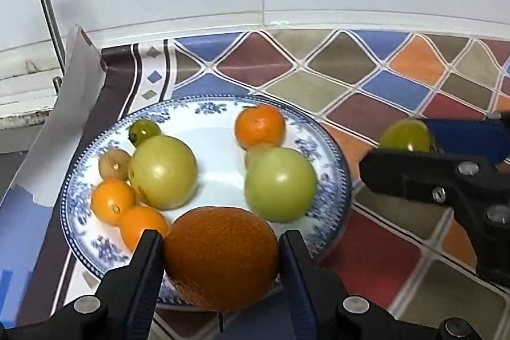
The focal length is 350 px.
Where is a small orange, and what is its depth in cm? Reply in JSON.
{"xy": [261, 123], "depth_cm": 26.4}
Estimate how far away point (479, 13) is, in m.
0.386
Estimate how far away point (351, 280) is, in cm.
19.1
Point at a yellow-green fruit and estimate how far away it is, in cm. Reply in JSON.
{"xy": [162, 165], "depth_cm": 21.9}
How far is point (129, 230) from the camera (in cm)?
20.1
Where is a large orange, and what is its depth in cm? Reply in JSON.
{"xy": [219, 252], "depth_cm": 10.1}
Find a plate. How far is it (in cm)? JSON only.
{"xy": [200, 121], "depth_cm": 31.5}
